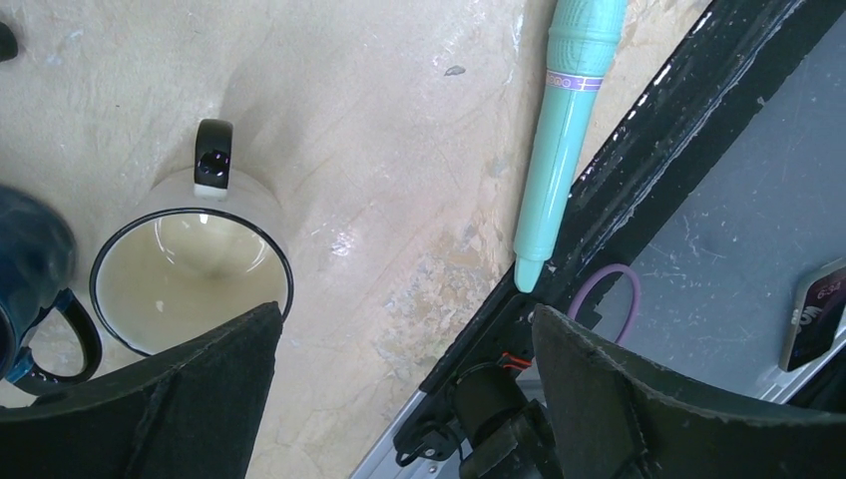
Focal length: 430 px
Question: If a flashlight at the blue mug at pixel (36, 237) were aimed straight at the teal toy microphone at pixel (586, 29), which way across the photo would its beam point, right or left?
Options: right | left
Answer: right

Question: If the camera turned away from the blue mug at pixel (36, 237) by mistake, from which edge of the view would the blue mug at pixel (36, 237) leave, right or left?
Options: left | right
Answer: left

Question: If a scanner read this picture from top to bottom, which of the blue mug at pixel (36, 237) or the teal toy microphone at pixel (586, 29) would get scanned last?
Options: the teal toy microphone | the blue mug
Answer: the blue mug

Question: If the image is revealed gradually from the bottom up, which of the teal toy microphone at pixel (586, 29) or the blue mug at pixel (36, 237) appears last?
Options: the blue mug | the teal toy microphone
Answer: the teal toy microphone

